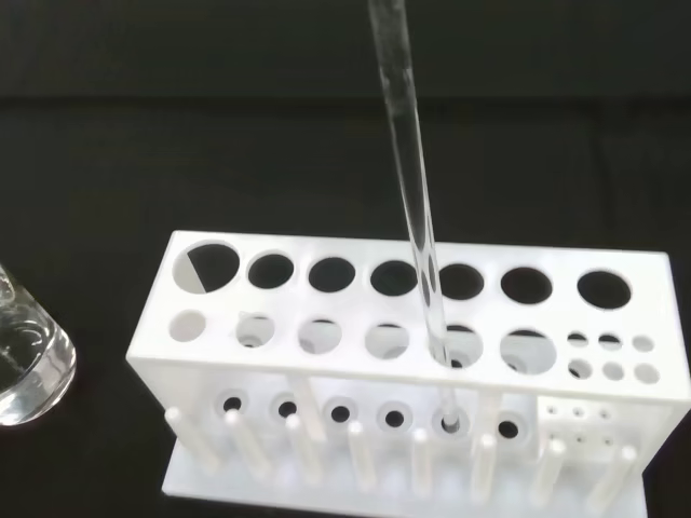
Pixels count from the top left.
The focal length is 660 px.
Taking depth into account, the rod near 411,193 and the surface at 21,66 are 49.9 centimetres apart.
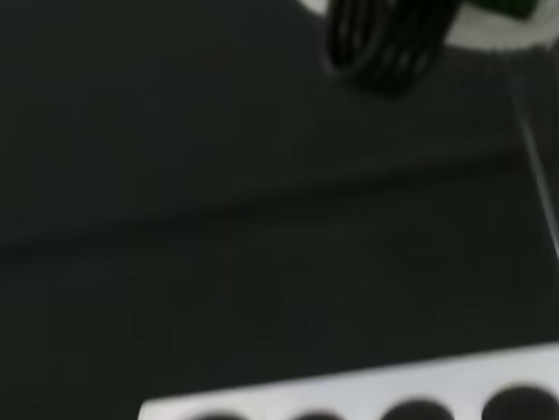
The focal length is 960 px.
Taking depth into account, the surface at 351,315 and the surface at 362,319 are 0.6 centimetres apart.
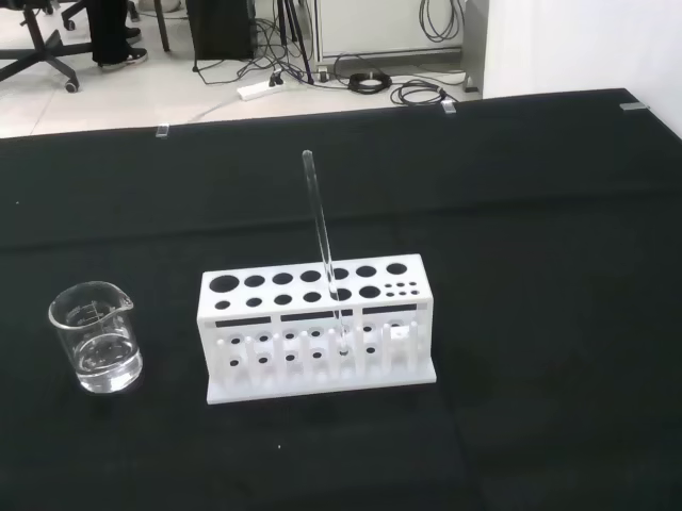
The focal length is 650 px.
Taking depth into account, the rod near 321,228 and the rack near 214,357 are 17.5 centimetres apart.
